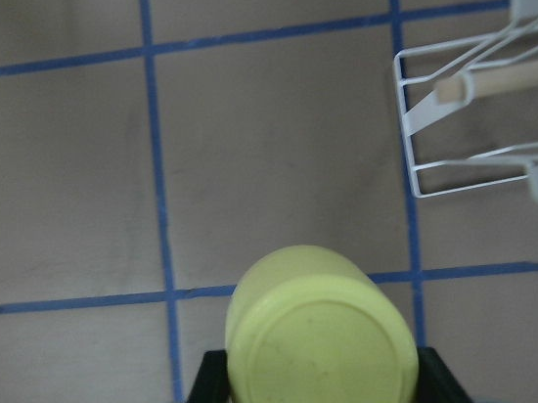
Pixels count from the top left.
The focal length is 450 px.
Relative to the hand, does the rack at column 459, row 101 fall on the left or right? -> right
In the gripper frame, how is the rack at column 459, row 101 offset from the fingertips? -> 85 mm right, then 106 mm up, then 105 mm forward.
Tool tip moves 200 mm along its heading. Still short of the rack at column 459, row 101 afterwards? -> No.
